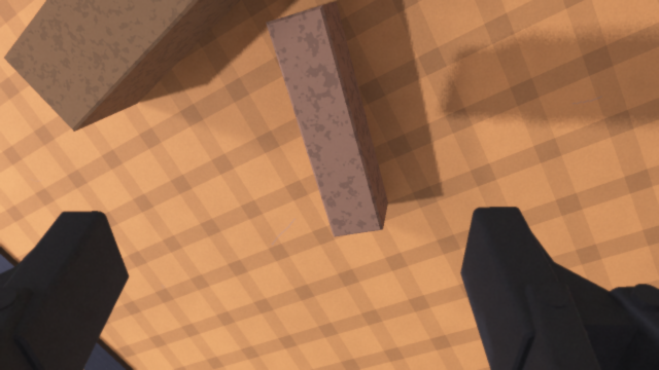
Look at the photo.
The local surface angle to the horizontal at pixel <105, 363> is 0 deg.
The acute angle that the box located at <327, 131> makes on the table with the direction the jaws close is 75 deg.
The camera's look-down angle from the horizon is 63 deg.
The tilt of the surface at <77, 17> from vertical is 90 deg.
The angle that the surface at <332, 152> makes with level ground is 0 deg.
